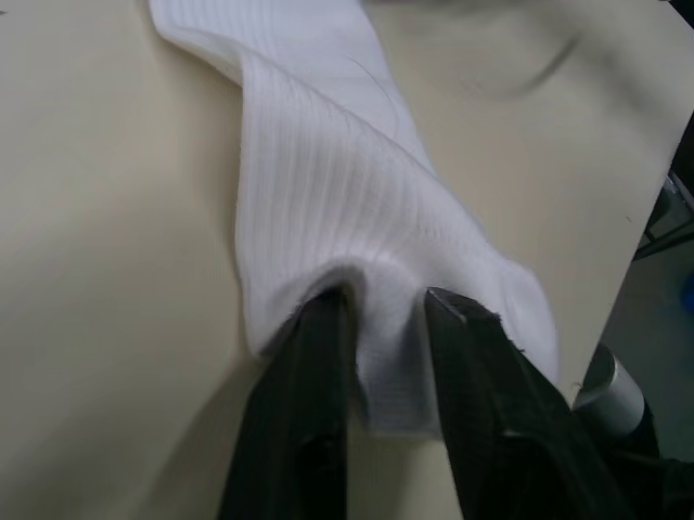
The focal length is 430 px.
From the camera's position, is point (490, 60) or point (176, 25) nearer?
point (176, 25)

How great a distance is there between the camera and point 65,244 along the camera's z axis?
0.09 m

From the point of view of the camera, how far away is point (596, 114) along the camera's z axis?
246 mm

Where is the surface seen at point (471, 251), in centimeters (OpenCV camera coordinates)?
(3.1, -0.1, 10.9)

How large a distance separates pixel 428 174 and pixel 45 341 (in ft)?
0.30

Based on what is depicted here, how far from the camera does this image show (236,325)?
0.297ft

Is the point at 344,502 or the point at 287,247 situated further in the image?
the point at 287,247

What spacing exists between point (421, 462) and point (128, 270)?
0.07 m

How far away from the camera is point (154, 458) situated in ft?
0.26

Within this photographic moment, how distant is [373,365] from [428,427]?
0.02m

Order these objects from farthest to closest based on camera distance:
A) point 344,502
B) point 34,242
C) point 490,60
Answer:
point 490,60, point 34,242, point 344,502

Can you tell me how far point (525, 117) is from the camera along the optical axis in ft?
0.67

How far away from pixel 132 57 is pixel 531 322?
131 mm

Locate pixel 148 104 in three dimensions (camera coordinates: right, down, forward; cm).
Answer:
(-5.2, -4.0, 11.2)

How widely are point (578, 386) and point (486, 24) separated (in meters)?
0.19

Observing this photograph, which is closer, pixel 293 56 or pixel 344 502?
pixel 344 502

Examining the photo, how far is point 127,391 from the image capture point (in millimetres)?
81

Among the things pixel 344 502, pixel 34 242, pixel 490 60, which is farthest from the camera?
pixel 490 60

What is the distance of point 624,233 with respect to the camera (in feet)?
0.65

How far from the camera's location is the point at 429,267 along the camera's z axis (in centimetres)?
10.1

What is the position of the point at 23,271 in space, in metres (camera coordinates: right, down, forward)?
(-0.064, 0.003, 0.085)

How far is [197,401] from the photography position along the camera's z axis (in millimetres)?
85
